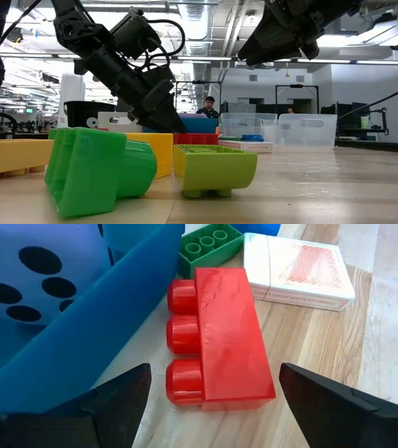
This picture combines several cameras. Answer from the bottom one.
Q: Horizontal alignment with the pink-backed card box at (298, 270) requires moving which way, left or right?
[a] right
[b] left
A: [a] right
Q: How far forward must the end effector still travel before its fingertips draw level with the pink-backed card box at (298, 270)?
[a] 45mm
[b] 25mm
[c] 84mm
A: [c] 84mm
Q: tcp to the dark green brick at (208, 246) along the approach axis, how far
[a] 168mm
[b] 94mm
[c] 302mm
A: [b] 94mm
